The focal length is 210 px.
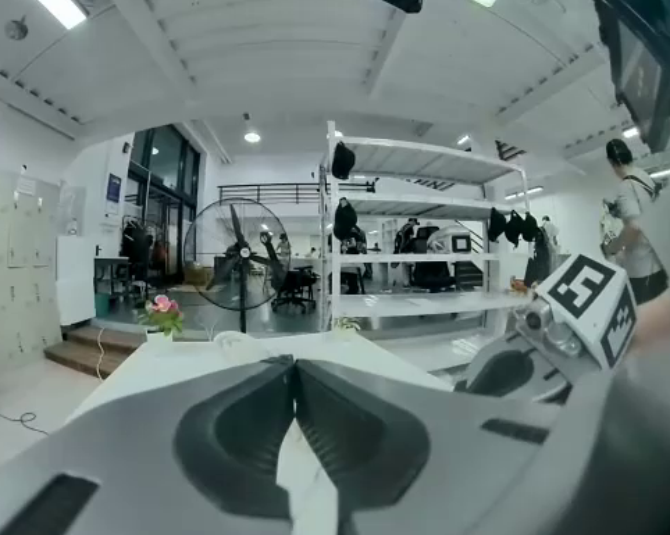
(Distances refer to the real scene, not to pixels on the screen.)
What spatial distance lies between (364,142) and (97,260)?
3.446 metres

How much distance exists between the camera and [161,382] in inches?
12.38

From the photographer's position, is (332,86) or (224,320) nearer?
(332,86)

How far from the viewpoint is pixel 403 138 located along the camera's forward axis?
18.796 feet

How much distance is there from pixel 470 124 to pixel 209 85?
3160 mm

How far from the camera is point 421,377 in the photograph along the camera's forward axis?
44.3 cm

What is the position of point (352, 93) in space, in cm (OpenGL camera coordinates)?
(26.4, 186.4, -189.8)

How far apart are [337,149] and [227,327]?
6.788ft

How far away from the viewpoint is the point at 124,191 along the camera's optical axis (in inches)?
92.49

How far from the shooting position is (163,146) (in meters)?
3.618

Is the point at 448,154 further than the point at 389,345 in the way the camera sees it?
No

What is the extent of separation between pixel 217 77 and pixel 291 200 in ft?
18.725

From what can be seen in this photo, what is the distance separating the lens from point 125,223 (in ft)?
8.190

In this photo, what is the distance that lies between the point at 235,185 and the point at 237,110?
18.592 ft

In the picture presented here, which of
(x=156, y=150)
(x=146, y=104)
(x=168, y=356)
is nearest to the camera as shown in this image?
(x=168, y=356)

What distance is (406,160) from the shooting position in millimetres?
1715

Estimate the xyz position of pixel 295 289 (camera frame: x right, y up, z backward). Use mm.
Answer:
(-561, -323, -2970)

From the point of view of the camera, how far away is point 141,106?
139.7cm

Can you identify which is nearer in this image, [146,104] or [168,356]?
[168,356]

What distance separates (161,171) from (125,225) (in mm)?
2141

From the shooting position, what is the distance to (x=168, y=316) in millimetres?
435

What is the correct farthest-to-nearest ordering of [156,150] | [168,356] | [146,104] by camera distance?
[156,150]
[146,104]
[168,356]

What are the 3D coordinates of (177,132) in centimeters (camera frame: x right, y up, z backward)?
(-423.2, 381.7, -414.9)
